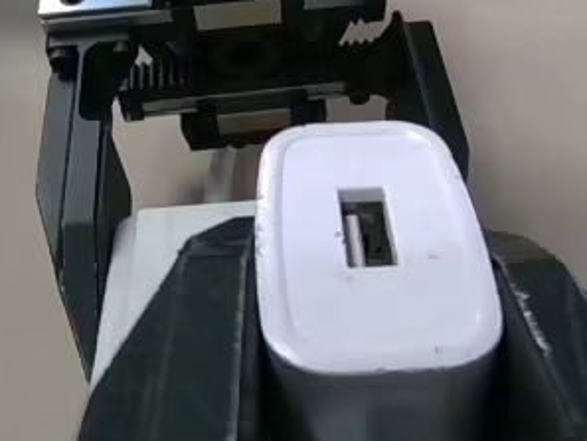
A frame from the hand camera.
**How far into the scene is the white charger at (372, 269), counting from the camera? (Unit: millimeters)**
74 mm.

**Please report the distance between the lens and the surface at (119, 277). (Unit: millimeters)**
135 mm.

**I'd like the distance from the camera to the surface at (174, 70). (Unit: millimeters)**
172 mm.

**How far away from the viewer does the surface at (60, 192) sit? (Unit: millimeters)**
148 mm.

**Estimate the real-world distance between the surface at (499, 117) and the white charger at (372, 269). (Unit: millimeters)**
182 mm.

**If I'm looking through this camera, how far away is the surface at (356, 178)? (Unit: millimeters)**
84 mm.

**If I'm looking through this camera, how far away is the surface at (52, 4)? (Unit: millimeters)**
161 mm.

